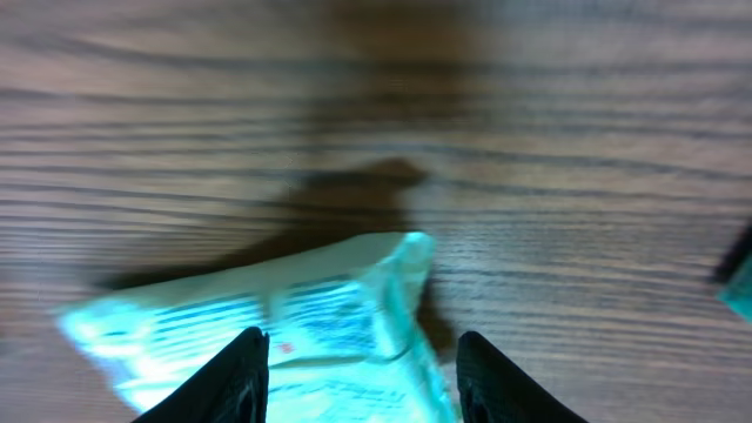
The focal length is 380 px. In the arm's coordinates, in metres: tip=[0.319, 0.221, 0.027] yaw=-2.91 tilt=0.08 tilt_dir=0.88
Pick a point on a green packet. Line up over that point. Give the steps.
Green packet: pixel (330, 297)
Going straight down, the gripper lands at: (373, 333)
Gap right in the image ~ -0.012 m
Gap up in the image ~ 0.009 m
Image right, in the arm's axes = (cos(yaw), sin(yaw)) = (cos(-2.91), sin(-2.91)) = (-0.973, -0.230)
Image up, in the arm's axes = (-sin(yaw), cos(yaw)) = (0.230, -0.973)
Move = gap right * image right + gap up * image up = -0.012 * (-0.973, -0.230) + 0.009 * (0.230, -0.973) = (0.014, -0.006) m
Target = tip + move = (0.319, 0.221) + (0.014, -0.006) = (0.333, 0.215) m
Distance to move = sqrt(0.014**2 + (-0.006)**2) = 0.015 m
Lined up to begin with (within 0.02 m)? 0.015 < 0.02, so yes
